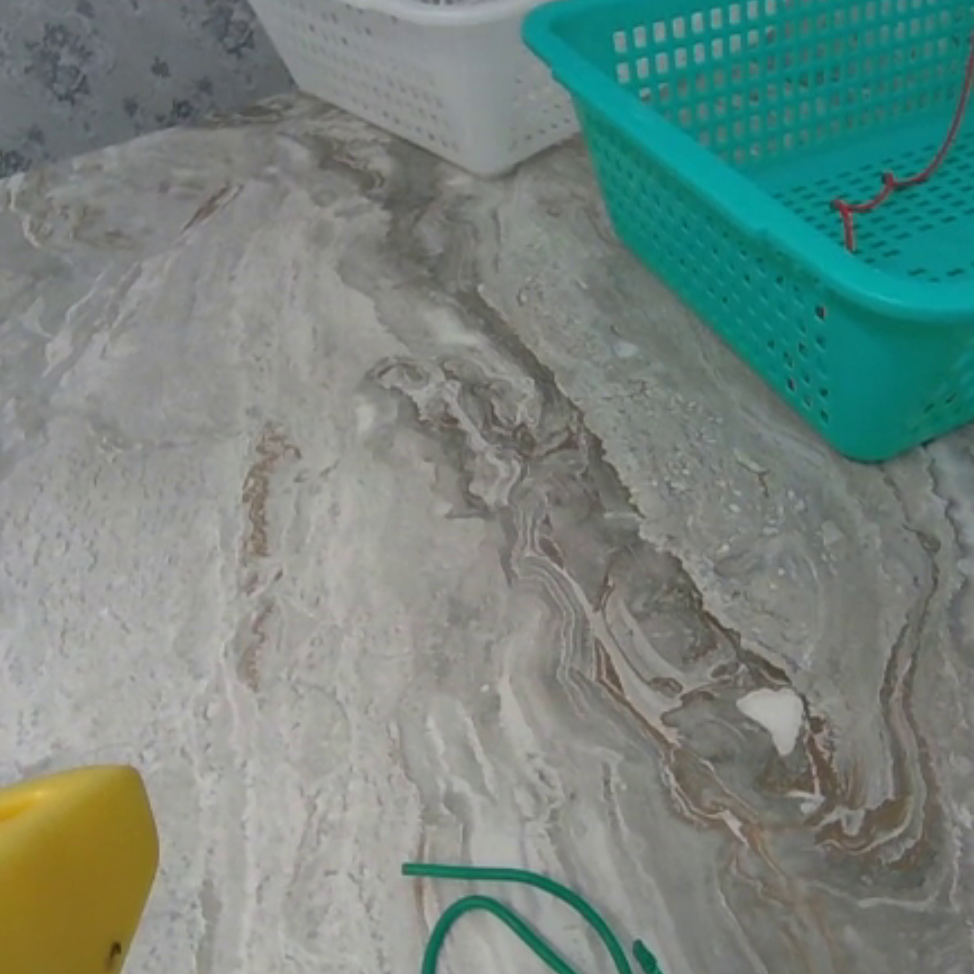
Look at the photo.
[request] Suppose the lens faces south horizontally: is the teal basket located at 746,93 more to the east or west of the image centre?
[reply] west
[request] If the camera had to face the teal basket located at 746,93 squarely, which way would it rotate, right or left?
[reply] right
